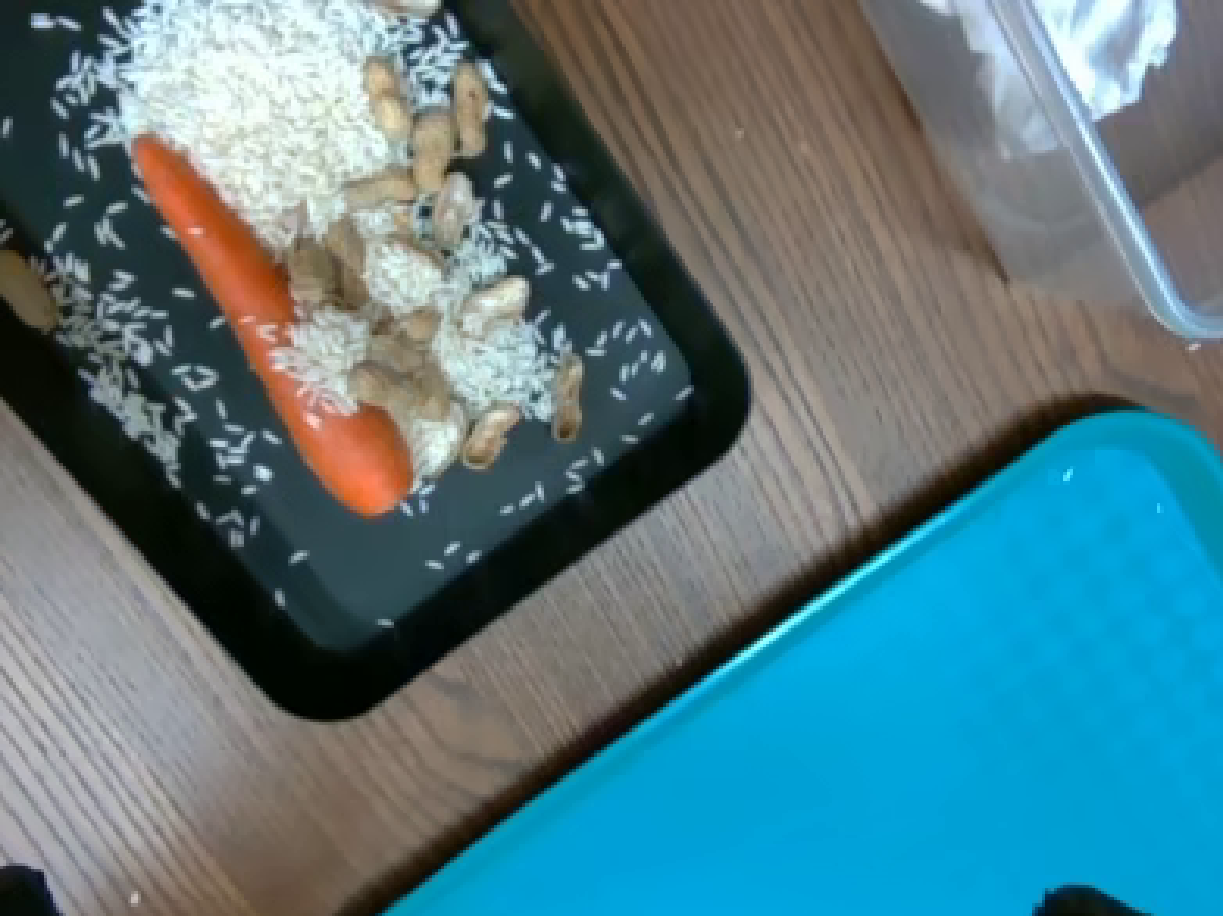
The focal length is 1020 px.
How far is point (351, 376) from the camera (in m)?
0.314
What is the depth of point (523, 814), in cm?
38.4
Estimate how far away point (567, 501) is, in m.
0.358
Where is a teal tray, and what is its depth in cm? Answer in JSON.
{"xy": [1049, 714], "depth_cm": 39.9}
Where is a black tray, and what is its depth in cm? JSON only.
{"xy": [339, 598], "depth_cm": 36.3}
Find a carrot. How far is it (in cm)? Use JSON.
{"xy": [351, 442], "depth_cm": 32.3}
